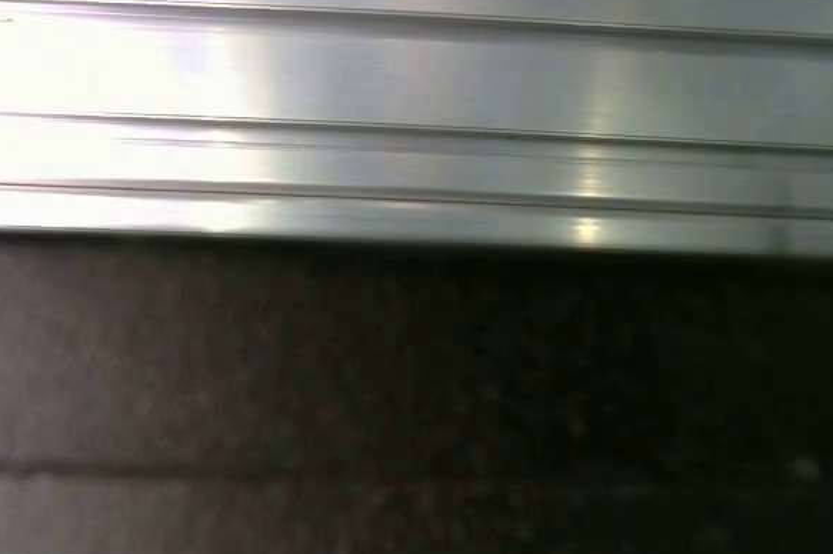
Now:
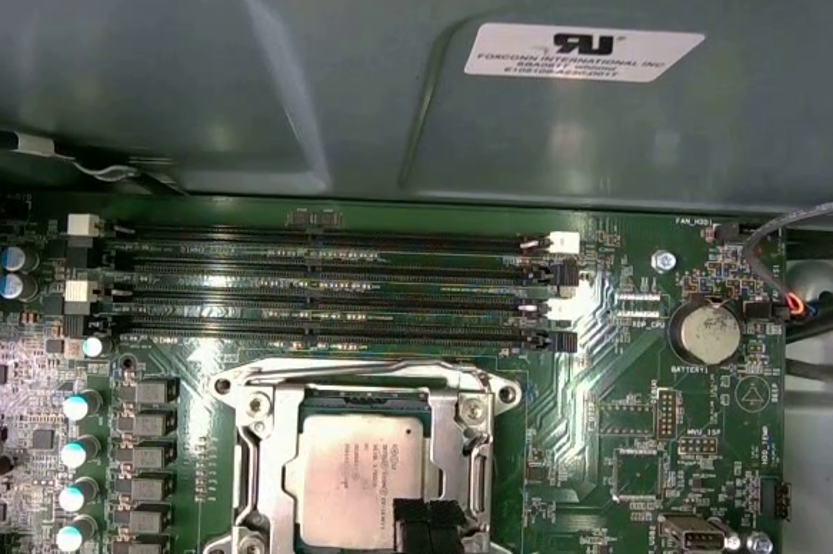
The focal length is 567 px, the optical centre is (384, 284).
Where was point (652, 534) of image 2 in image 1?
out of view
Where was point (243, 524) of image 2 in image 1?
out of view
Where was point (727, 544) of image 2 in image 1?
out of view
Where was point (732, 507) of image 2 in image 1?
out of view
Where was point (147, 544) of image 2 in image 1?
out of view
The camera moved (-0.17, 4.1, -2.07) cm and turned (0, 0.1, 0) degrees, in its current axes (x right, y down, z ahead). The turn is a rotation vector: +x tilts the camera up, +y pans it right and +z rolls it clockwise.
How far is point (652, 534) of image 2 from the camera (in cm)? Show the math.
In image 1: out of view, so can't triangulate
Estimated depth ~ 18.9 cm
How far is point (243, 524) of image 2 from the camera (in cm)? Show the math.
In image 1: out of view, so can't triangulate
Estimated depth ~ 18.1 cm
